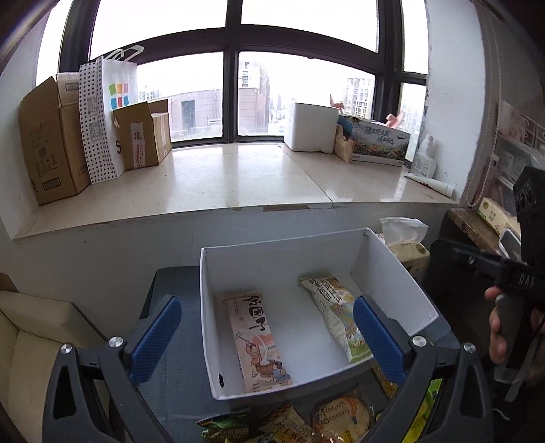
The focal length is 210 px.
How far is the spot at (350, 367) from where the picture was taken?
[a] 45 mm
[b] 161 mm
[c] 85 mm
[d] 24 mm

b

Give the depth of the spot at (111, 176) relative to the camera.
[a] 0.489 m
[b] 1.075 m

a

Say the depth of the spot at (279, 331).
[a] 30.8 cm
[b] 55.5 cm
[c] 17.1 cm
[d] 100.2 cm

a

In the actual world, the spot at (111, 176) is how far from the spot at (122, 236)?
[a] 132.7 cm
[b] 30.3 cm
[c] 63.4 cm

b

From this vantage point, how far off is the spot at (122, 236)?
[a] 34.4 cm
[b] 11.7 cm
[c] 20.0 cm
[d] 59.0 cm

a

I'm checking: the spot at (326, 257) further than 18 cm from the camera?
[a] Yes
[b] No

a

